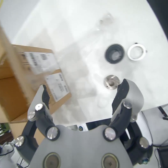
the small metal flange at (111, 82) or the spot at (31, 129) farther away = The small metal flange at (111, 82)
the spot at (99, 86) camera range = 0.308 m
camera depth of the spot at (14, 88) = 0.410 m
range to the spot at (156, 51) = 0.207 m
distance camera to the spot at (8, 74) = 0.361 m
